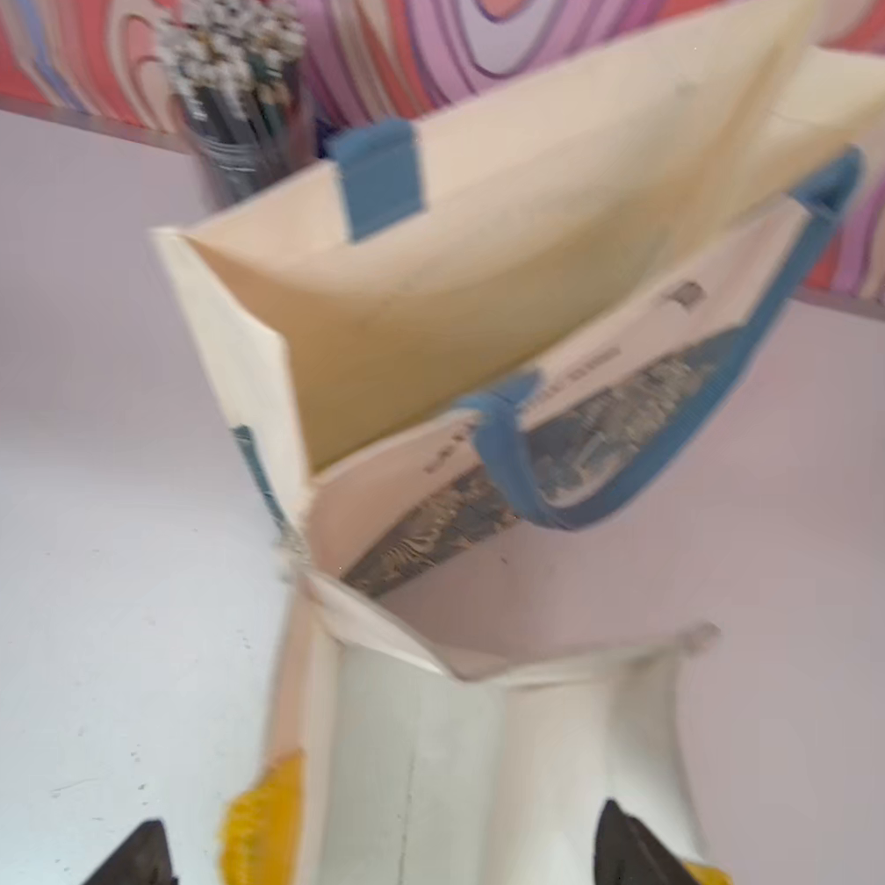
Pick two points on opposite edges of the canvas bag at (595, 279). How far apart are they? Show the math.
Real span ≈ 20.0 cm
Opposite edges: (525, 77), (661, 466)
Span in pixels = √((661 − 525)² + (466 − 77)²) = 412 px
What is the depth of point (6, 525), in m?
0.433
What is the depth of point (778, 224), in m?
0.242
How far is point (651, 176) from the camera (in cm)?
33.6
